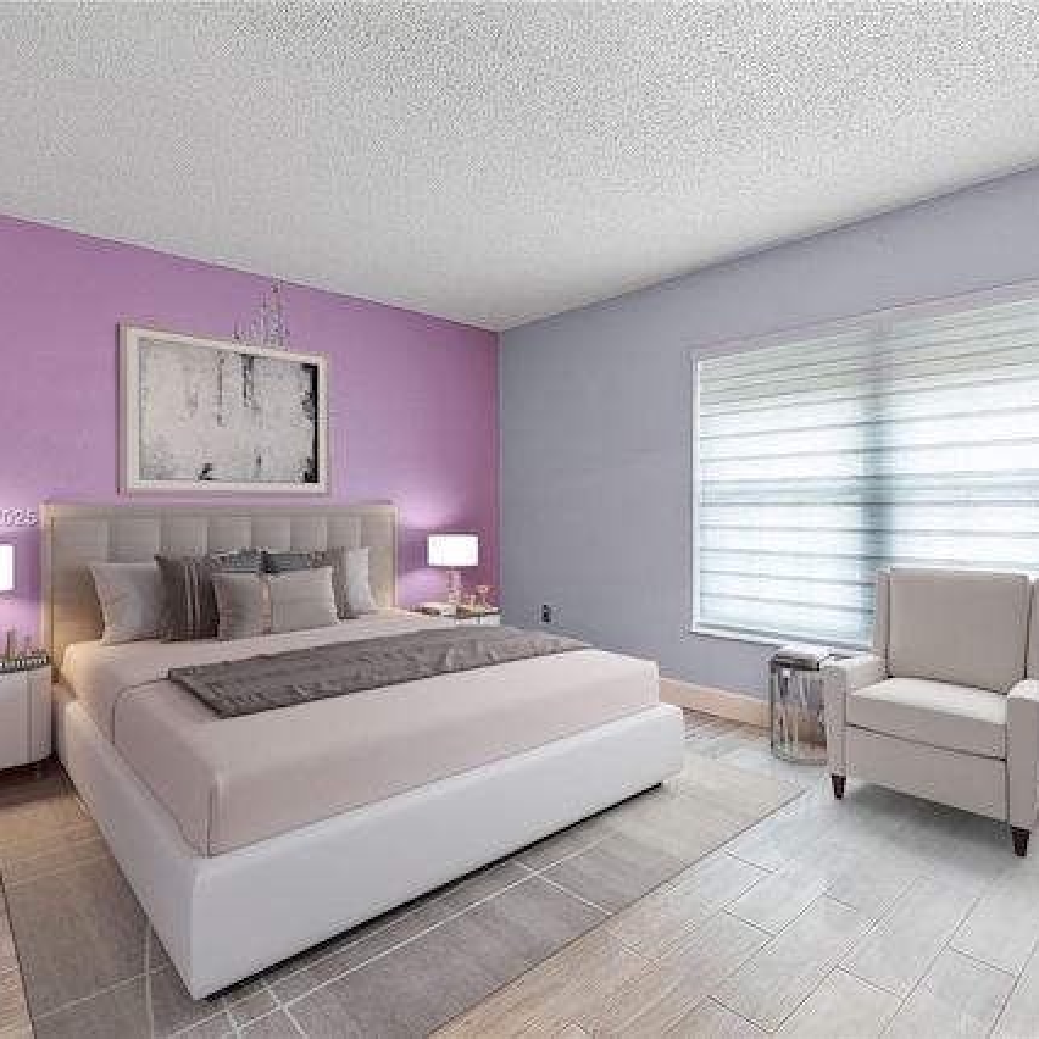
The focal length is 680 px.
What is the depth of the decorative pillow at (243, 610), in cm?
347.3
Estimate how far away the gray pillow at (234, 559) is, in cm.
373.4
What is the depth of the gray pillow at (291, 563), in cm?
387.4
